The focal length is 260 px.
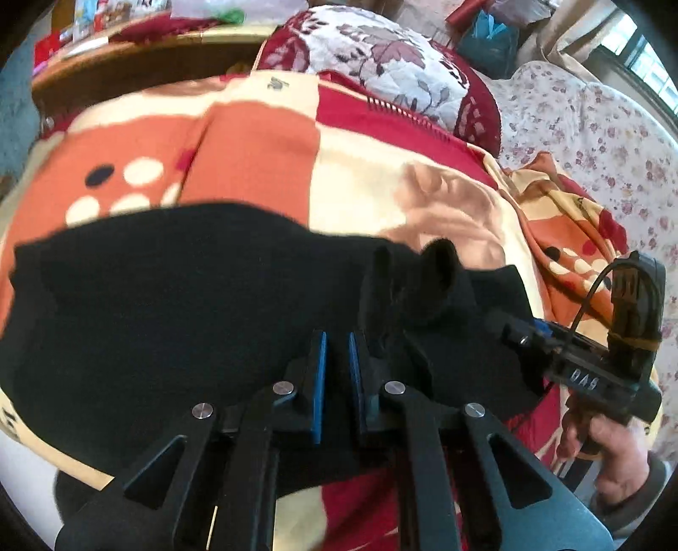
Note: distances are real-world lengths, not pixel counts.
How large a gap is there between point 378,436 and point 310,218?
15.0cm

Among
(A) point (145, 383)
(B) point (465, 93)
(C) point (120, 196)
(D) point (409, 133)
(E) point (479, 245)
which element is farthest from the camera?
(B) point (465, 93)

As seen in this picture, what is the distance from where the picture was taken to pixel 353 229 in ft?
0.64

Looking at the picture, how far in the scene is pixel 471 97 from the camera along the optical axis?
37.8 cm

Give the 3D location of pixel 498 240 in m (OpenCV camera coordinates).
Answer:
(0.193, -0.044, 0.263)

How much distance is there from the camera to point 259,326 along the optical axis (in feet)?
0.37

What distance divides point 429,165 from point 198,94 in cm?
28.6

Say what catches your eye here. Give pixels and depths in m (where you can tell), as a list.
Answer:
- wooden headboard shelf (140,55)
- floral quilted pillow (394,64): 0.332 m
- flowered sheet (593,127)
- black pants (178,296): 0.104 m

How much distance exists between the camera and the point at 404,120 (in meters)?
0.33

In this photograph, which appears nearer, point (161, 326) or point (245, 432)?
point (245, 432)

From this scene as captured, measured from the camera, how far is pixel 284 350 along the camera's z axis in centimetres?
11.4

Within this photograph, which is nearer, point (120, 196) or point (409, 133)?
point (120, 196)

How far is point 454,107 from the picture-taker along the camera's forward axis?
379 millimetres

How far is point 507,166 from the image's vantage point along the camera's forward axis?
0.46m

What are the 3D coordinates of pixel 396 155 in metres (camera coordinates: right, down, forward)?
(0.064, -0.129, 0.248)

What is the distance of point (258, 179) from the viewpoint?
0.17 meters

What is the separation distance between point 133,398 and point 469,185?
1.175ft

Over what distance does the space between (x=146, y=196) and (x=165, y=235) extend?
8.3cm
